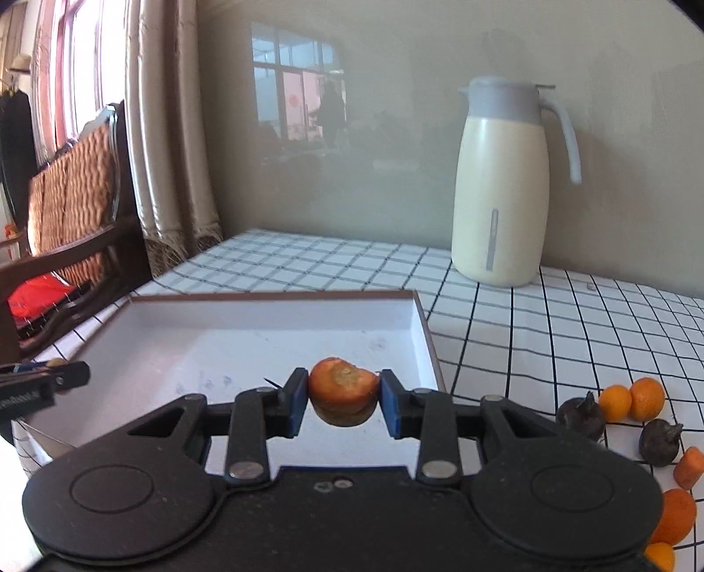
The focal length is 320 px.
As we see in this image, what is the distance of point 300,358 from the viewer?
299mm

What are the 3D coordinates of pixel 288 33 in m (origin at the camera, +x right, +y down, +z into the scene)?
(-0.108, -0.501, 0.463)

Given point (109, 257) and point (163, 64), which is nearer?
point (163, 64)

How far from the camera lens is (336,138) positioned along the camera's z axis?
1.745 feet

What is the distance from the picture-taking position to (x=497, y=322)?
33.5 centimetres

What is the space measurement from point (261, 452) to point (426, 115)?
20.56 inches

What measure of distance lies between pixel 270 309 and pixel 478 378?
0.698 feet

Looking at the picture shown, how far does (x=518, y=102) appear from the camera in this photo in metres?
0.30

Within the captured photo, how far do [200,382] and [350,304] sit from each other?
0.16 meters

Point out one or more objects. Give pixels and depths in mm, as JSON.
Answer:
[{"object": "cream thermos jug", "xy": [502, 185], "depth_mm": 343}, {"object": "checked tablecloth", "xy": [528, 330], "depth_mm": 317}]

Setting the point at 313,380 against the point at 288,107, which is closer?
the point at 313,380

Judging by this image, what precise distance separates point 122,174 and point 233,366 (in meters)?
0.68

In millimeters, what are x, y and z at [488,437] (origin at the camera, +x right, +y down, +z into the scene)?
(37, 36, 73)

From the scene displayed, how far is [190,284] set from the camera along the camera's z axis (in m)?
0.46

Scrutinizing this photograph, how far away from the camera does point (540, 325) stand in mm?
323

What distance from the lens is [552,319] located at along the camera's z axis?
32.9 cm

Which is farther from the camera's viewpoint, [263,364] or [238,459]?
[263,364]

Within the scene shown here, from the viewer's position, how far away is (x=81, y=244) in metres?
0.55
